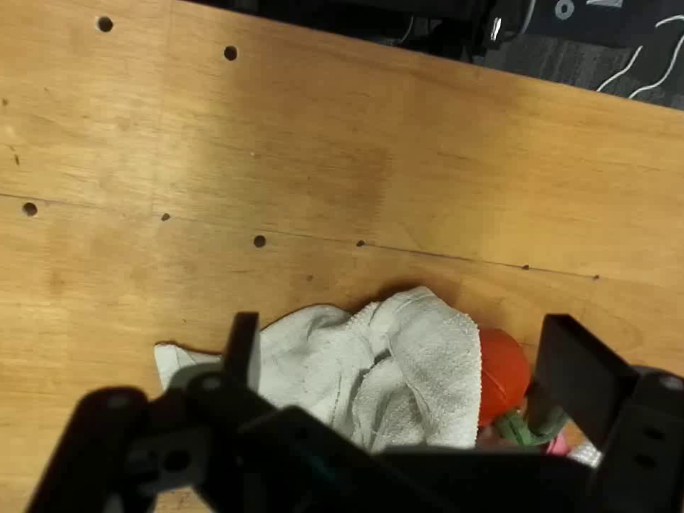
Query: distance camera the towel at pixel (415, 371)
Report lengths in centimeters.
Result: About 38.8 cm.
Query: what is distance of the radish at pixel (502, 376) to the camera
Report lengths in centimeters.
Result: The depth is 38.6 cm.
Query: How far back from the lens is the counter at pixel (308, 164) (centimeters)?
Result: Depth: 38.1 cm.
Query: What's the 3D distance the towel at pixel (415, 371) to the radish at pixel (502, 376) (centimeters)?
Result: Roughly 6.2 cm.
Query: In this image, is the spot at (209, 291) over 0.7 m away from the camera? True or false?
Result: false
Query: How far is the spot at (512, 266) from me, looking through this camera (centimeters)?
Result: 44.4 cm or so.
